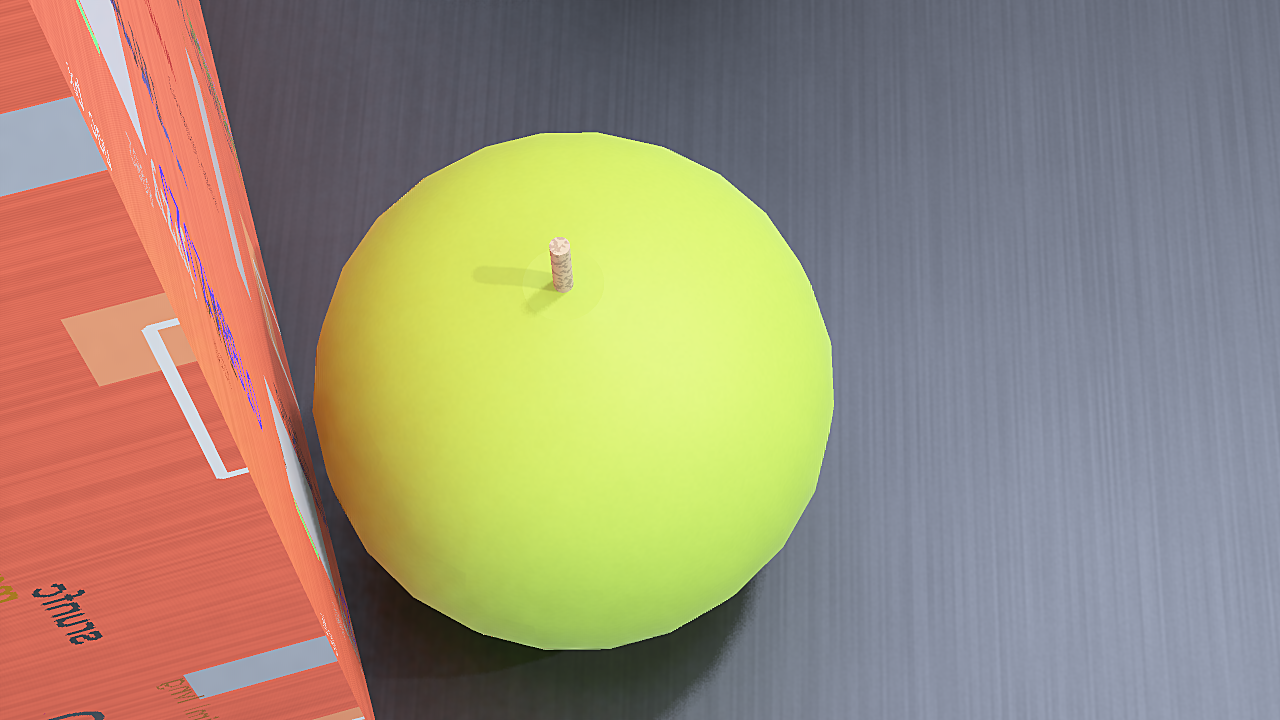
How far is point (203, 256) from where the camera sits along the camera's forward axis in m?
0.23

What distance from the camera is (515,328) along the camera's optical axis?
0.28 metres

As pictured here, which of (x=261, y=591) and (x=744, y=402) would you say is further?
(x=744, y=402)

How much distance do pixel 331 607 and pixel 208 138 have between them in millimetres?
64

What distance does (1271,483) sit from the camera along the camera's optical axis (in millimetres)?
336

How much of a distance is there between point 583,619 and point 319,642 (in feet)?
0.12

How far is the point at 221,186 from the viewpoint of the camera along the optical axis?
0.30m

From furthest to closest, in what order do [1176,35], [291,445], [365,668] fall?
1. [1176,35]
2. [365,668]
3. [291,445]

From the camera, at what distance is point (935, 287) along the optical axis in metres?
0.35

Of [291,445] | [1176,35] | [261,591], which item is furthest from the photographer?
[1176,35]

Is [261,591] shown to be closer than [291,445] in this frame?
Yes

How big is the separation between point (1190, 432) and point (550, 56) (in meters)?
0.12

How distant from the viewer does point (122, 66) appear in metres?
0.20

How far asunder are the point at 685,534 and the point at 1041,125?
116 millimetres

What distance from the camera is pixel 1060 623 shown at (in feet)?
1.07

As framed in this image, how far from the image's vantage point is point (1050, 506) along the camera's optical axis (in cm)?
33.5

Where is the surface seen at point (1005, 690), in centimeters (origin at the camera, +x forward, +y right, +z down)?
(32.4, 5.3, 4.8)

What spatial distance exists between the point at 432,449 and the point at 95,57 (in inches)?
4.30

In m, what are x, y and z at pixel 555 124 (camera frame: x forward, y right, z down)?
(0.364, -0.014, -0.038)

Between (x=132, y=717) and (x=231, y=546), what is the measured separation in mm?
49

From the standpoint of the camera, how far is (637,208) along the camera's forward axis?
0.28 m

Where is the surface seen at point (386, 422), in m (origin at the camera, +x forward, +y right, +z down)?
(0.282, -0.032, 0.008)
